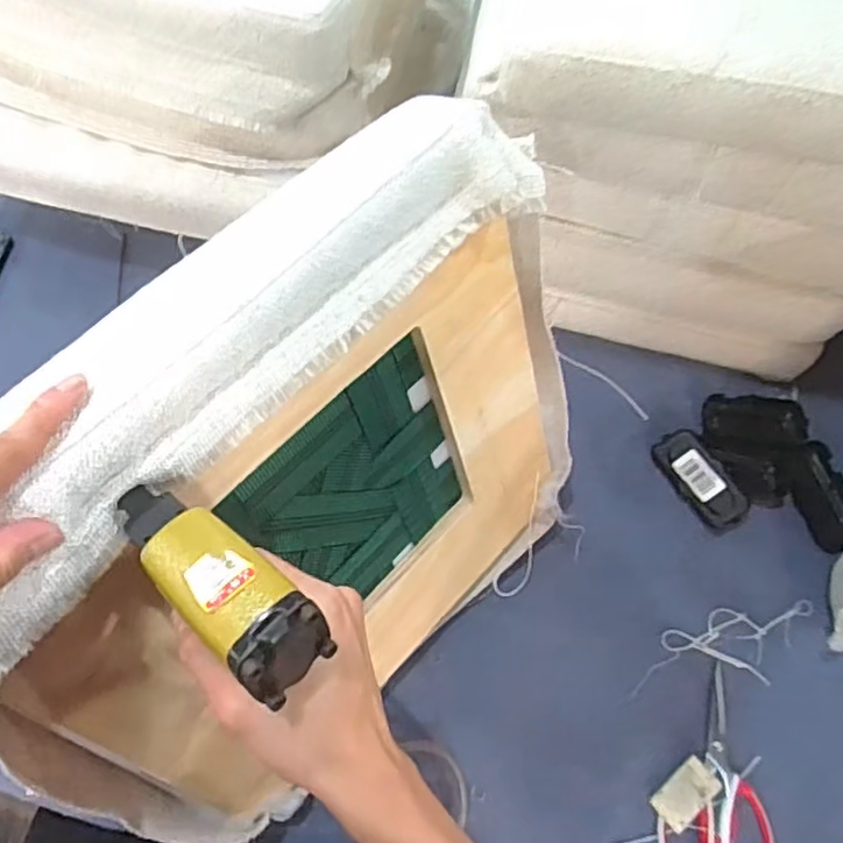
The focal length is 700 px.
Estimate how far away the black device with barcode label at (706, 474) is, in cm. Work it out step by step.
Endpoints: (663, 436), (737, 525)
Actual span ≈ 12.3 cm
Span in pixels = √((737 − 663)² + (525 − 436)²) = 116 px
Distance = focal length × actual span ÷ span in pixels = 700 × 12.3 ÷ 116 = 74.2 cm
